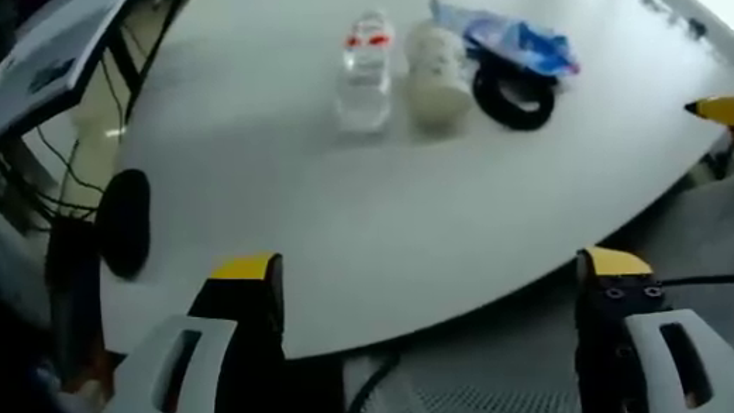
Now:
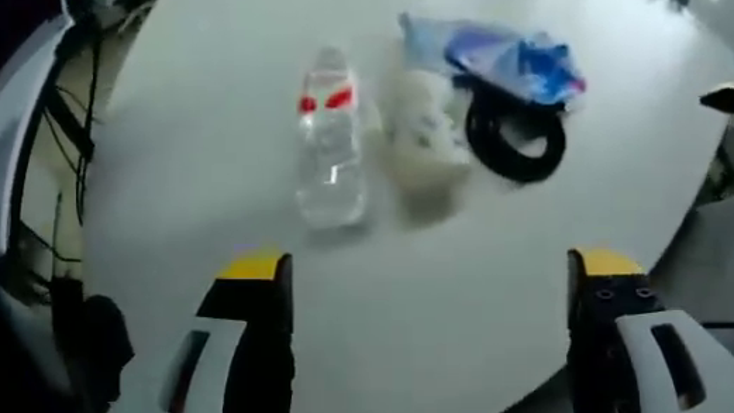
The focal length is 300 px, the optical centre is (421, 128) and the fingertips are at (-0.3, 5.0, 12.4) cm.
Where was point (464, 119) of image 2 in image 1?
[472, 79]
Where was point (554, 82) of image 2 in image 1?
[551, 62]
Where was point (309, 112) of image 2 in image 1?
[354, 46]
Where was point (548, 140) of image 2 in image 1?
[541, 104]
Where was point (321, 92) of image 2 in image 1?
[366, 34]
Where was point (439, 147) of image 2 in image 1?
[449, 77]
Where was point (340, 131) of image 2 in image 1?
[375, 63]
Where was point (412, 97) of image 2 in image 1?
[433, 43]
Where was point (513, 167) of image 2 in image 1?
[508, 116]
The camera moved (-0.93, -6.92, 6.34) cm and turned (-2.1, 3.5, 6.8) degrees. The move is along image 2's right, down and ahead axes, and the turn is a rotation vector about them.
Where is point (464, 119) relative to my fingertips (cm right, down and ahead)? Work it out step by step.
Match in image 1: (472, 79)
Lens distortion: small
Corrected for the turn = (472, 79) rotated by (2.1, -3.5, -6.8) degrees = (447, 63)
Shift in y = 63 - 119 = -56 px
Pixels from centre = 63 - 128 = -65 px
Depth = (focal length * move down - pixels from centre * move ahead) / shift = (300 * (-6.92) - (-65) * 6.34) / (-56) = (-2076 - (-412.1)) / (-56) = -1663.9 / (-56) = 29.7 cm
Right of the camera = (x - centre x) * depth / focal length = (464 - 421) * 29.7 / 300 = 4.3 cm
Down from the camera = (y - centre y) * depth / focal length = (119 - 128) * 29.7 / 300 = -0.9 cm
Offset = (right, down, depth) - fingertips = (4.3, -0.9, 29.7) - (-0.3, 5.0, 12.4) = (4.6, -5.9, 17.3) cm
Between the fingers? no
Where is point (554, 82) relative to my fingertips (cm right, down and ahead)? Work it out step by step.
Match in image 1: (551, 62)
Lens distortion: too large to triangulate
Estimated depth ~ 30.7 cm
Right of the camera ~ 14.7 cm
Down from the camera ~ -5.1 cm
Offset = (right, down, depth) - fingertips = (14.7, -5.1, 30.7) - (-0.3, 5.0, 12.4) = (15.0, -10.1, 18.3) cm
Between the fingers? no
